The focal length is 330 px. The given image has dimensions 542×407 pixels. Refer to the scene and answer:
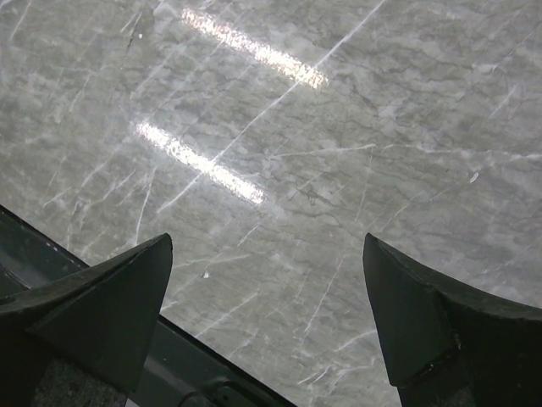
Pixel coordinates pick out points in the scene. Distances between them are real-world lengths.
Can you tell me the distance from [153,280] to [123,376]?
35 millimetres

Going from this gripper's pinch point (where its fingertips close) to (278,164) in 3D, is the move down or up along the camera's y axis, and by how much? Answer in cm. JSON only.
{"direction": "up", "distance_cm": 5.2}

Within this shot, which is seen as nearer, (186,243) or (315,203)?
(315,203)

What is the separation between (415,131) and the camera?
0.894ft

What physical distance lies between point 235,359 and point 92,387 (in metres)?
0.29

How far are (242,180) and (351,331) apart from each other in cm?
17.6

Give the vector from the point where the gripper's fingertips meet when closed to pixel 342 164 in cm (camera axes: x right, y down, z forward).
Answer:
(6.2, -5.1, 14.2)

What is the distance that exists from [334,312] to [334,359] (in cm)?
5.0

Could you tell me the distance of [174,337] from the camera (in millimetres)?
365

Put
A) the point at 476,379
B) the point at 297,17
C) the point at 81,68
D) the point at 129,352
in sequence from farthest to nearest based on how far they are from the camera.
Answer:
the point at 81,68
the point at 297,17
the point at 129,352
the point at 476,379

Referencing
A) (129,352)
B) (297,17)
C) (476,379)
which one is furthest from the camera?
(297,17)

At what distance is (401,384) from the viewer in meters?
0.10

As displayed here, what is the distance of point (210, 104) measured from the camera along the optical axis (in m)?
0.31

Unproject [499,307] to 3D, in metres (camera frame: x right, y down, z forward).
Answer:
(0.048, 0.023, 0.071)

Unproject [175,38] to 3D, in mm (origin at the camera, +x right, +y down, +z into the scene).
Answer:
(-96, -154, 313)

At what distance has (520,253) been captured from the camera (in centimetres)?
26.7

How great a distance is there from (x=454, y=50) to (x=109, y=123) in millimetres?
327

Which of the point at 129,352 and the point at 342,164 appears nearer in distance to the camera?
the point at 129,352

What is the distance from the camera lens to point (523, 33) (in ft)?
0.80

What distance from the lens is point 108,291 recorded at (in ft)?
0.31

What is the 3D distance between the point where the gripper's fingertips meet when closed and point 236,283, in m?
0.20

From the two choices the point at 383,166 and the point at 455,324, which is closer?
the point at 455,324

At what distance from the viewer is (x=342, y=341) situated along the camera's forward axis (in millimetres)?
317

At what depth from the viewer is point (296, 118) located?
29.5 centimetres

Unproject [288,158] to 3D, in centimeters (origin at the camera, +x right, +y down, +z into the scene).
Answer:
(1.0, -3.9, 30.3)

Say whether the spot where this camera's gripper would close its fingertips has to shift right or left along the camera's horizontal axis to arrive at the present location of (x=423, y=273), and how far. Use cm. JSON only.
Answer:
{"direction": "right", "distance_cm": 4.9}

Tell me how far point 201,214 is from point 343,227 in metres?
0.14
